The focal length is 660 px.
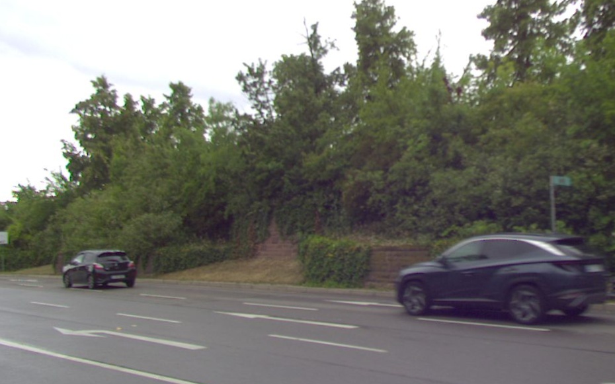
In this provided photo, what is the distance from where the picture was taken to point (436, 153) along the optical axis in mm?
20002

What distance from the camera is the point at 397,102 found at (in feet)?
83.0

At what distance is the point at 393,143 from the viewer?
73.4 ft

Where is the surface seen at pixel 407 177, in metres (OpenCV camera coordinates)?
(2.97, -0.42, 19.47)

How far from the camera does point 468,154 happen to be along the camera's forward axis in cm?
1886

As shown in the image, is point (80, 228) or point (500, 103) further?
point (80, 228)

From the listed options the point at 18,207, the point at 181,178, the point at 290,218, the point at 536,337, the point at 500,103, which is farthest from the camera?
the point at 18,207

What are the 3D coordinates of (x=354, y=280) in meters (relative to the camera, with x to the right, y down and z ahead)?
(1.45, 2.62, 19.96)

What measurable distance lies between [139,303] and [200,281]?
8.80 meters

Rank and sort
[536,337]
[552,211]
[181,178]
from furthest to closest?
[181,178], [552,211], [536,337]

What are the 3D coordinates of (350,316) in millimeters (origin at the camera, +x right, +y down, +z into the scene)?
(851, 2366, 12716)

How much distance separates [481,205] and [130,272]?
13.7m

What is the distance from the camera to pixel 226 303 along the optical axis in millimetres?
16234

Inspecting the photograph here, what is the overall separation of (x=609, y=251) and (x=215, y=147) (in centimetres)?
2114

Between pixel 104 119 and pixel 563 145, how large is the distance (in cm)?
3824

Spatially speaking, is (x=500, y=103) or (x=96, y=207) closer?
(x=500, y=103)

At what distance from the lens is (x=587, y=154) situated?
1586 centimetres

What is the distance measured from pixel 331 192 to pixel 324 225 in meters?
1.30

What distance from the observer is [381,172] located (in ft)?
67.1

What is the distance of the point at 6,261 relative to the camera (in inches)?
1958

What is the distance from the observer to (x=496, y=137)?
1881 cm

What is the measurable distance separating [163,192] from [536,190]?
2043 centimetres

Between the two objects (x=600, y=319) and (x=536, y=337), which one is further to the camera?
(x=600, y=319)
